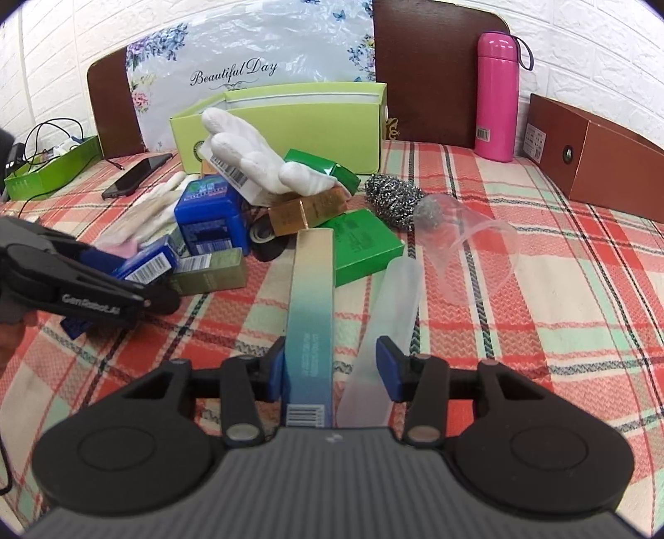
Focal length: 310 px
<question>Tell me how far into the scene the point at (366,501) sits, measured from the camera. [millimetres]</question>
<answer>about 39 millimetres</answer>
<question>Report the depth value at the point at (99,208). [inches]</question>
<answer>about 14.1 inches</answer>
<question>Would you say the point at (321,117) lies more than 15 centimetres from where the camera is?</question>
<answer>yes</answer>
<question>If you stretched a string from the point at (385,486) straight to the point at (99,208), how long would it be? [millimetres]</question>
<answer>about 492 millimetres</answer>
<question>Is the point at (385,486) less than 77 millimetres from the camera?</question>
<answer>yes</answer>
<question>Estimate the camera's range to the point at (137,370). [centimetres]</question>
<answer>about 16.8 centimetres</answer>
